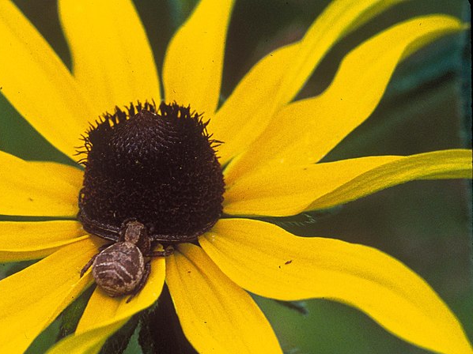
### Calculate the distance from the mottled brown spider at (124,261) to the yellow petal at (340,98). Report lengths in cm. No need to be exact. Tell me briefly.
Somewhere around 3 cm.

